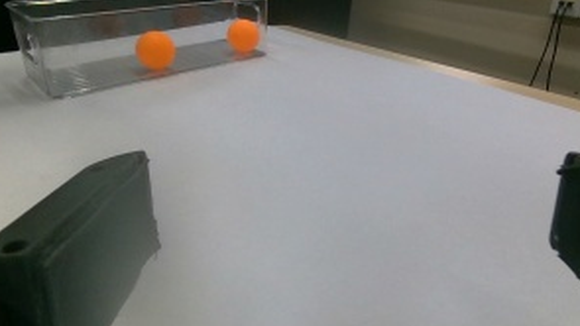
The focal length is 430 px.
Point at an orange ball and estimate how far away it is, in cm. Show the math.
Position in the image: (154, 44)
Endpoints: (136, 51), (175, 51)
Span in pixels = 175 - 136 = 39 px
True span ≈ 3.9 cm
Distance from the camera = focal length * true span / span in pixels = 430 * 3.9 / 39 = 43.0 cm
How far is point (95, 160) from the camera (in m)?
0.294
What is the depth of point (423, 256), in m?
0.218
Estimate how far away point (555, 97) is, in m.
0.480
